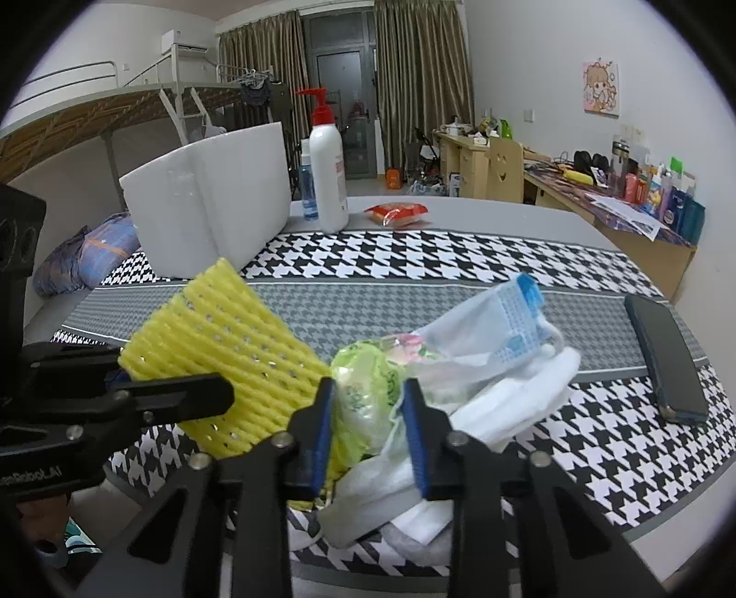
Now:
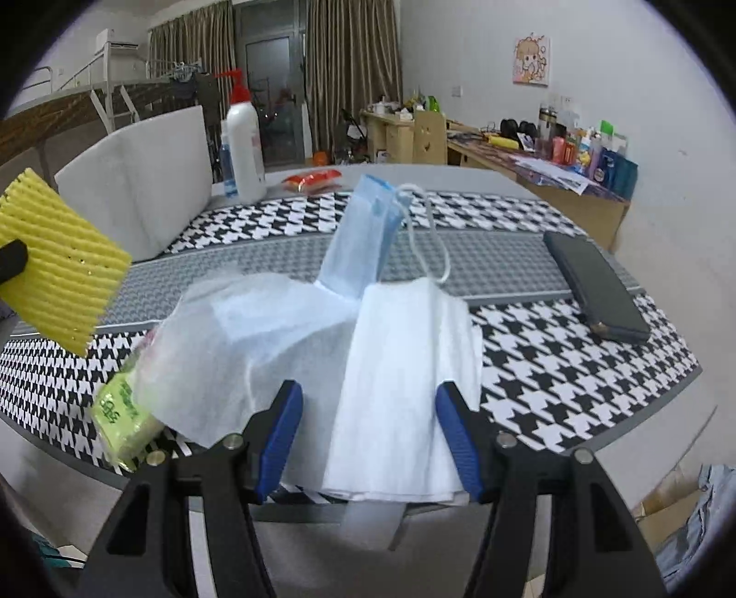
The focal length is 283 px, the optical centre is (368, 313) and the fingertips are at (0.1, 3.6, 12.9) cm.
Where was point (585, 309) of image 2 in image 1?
[657, 389]
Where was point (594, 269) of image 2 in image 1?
[669, 342]
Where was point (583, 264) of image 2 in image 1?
[660, 335]
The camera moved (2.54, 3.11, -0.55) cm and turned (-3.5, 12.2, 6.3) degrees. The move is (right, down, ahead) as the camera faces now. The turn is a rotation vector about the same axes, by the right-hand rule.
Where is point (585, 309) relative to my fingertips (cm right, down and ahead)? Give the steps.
Same point in image 1: (657, 389)
Lens distortion: too large to triangulate
Estimated depth ≈ 17.9 cm
Right of the camera ≈ 17.5 cm
Down from the camera ≈ -0.3 cm
From the fingertips = (right, down, depth) - fingertips = (17.5, -0.3, 17.9) - (0.1, 3.6, 12.9) = (17.4, -3.9, 5.0) cm
Is that point where the fingertips would close? no
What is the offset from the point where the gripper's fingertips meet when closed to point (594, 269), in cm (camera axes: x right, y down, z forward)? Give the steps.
Same point in image 1: (669, 342)
Lens distortion: too large to triangulate
Estimated depth ≈ 21.3 cm
Right of the camera ≈ 22.5 cm
Down from the camera ≈ -4.4 cm
From the fingertips = (right, down, depth) - fingertips = (22.5, -4.4, 21.3) - (0.1, 3.6, 12.9) = (22.4, -8.0, 8.4) cm
Is that point where the fingertips would close? no
